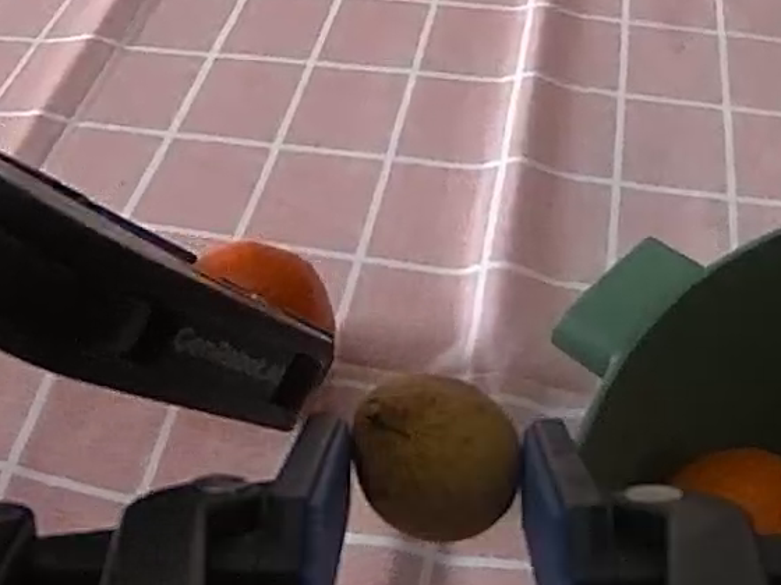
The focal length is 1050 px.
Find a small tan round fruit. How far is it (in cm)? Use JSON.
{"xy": [435, 449], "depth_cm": 13.6}
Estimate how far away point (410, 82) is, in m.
0.375
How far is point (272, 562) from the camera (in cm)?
9.2
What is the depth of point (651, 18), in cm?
40.4
